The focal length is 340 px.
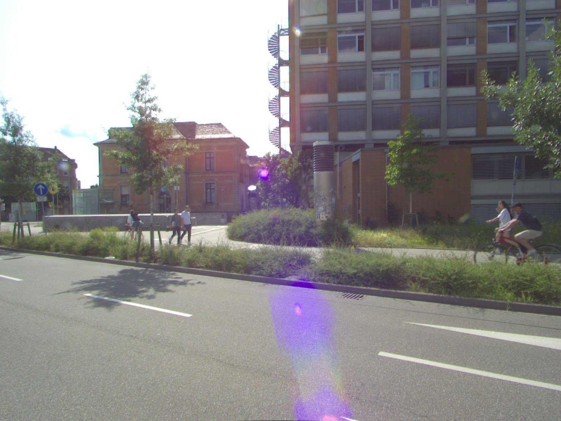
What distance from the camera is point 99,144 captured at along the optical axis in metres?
48.0

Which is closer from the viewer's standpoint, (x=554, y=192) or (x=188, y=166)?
(x=554, y=192)

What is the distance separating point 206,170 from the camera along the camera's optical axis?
47.0 m

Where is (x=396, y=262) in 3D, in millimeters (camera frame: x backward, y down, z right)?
(-7552, 1103, 2543)

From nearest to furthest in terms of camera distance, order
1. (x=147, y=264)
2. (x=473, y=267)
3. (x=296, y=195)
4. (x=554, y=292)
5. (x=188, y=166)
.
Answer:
(x=554, y=292) < (x=473, y=267) < (x=147, y=264) < (x=296, y=195) < (x=188, y=166)

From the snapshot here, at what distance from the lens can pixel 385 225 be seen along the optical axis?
21.0m

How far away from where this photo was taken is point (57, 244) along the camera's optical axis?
1485 cm

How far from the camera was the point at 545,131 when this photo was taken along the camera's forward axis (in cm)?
563

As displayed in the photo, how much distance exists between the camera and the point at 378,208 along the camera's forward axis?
21.3m

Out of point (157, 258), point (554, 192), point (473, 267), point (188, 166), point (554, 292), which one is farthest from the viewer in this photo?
point (188, 166)

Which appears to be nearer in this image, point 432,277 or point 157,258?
point 432,277

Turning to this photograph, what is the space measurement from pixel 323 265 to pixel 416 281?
2.20m

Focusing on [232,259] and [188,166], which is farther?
[188,166]

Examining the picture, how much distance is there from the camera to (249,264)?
8.95m

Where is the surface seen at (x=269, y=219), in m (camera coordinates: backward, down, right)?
(-16.31, 0.40, -0.51)

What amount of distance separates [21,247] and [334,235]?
14.7 m

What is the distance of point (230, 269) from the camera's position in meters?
9.34

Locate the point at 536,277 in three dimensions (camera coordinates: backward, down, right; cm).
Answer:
(-610, 113, 452)

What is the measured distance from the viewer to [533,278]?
6.01 m

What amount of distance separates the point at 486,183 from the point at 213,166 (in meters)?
39.1

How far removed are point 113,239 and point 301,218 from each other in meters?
8.00

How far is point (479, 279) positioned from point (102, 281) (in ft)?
26.9

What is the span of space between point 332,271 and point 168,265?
5216mm
